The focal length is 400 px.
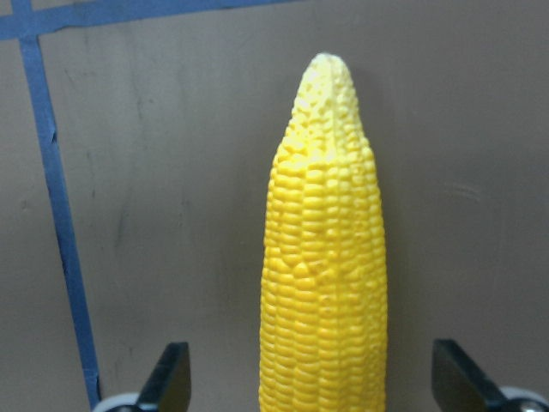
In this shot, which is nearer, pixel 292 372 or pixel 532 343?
pixel 292 372

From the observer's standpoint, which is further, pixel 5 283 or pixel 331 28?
pixel 5 283

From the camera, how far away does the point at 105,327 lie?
8.06 inches

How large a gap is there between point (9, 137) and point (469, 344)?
23.3 cm

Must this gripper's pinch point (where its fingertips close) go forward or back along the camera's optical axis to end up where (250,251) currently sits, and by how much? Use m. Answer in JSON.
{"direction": "forward", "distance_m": 0.021}

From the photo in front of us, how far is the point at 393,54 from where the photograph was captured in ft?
0.502

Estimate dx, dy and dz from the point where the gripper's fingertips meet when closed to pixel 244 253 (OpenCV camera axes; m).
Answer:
(-0.027, -0.036, 0.022)

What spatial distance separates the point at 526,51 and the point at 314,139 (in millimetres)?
86

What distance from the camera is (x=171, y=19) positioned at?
0.541 ft

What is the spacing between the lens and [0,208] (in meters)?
0.200

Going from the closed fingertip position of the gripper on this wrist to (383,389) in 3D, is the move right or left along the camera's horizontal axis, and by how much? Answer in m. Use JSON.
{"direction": "right", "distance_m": 0.028}

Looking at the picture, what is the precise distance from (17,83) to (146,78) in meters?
0.065

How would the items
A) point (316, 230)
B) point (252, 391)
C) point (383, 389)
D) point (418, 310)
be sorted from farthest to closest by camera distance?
point (252, 391), point (418, 310), point (383, 389), point (316, 230)

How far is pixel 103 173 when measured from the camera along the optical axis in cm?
18.6

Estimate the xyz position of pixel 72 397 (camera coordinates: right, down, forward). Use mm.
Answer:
(-114, 107, 219)

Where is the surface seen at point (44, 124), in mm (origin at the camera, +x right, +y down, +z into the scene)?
(-110, -38, 186)

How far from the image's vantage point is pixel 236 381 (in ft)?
0.649

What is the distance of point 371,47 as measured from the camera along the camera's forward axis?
6.06 inches

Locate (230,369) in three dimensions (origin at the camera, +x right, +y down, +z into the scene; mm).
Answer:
(-24, 81, 197)

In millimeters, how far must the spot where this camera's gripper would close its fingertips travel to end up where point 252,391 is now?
56

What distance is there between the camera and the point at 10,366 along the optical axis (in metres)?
0.222

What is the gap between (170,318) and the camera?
19.7cm

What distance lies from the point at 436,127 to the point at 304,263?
0.076m

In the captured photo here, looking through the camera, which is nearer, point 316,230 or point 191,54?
point 316,230

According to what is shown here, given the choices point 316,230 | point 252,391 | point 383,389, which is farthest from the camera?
point 252,391

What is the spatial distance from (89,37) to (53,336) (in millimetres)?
154

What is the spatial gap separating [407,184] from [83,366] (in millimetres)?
191
